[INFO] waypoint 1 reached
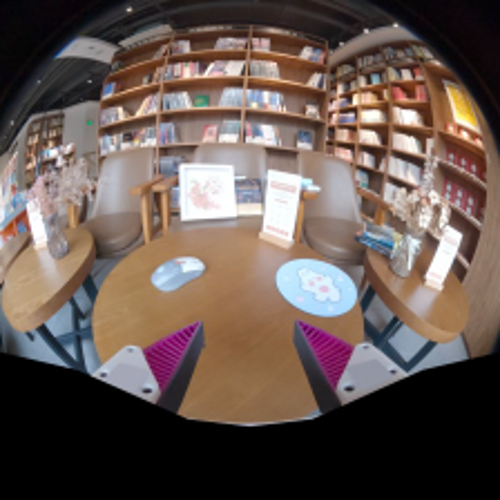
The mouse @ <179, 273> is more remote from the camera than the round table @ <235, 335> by 8.0 centimeters.
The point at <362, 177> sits 268.6 centimeters from the camera.
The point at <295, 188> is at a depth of 50.0 centimeters.
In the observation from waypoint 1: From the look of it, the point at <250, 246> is 57.0 centimeters from the camera.
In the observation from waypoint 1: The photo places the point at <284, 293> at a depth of 40.3 centimeters.
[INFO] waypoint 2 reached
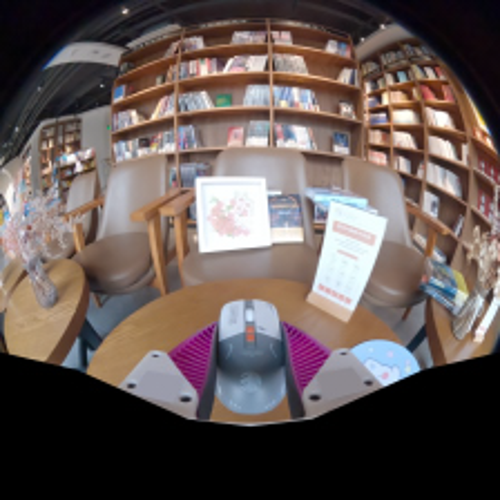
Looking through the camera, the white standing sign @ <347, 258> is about 31.5 centimeters away.
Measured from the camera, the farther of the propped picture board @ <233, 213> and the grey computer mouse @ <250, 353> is the propped picture board.
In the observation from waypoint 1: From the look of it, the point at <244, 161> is 107.5 centimeters from the camera.
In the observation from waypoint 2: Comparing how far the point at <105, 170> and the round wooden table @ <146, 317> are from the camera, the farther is the point at <105, 170>.
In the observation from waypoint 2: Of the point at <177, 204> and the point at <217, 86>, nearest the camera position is the point at <177, 204>.
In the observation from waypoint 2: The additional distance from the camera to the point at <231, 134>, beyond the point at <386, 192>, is 84.4 centimeters.
